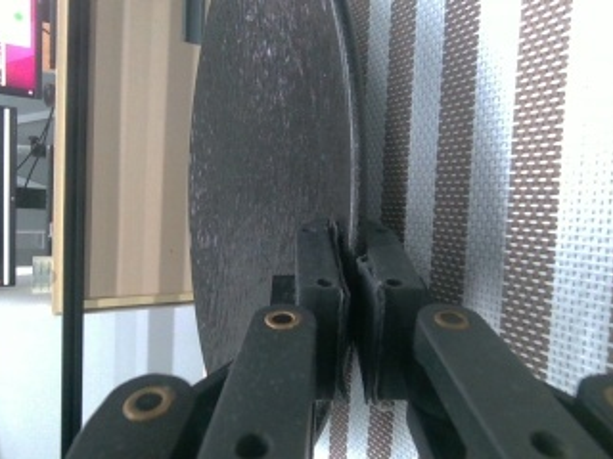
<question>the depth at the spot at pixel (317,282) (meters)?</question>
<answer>0.080 m</answer>
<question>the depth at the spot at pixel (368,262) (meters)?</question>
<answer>0.086 m</answer>
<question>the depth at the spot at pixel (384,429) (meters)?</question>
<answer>0.130 m</answer>
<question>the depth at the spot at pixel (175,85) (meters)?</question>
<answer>1.246 m</answer>
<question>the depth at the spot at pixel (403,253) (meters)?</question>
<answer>0.087 m</answer>
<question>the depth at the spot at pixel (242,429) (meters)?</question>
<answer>0.048 m</answer>
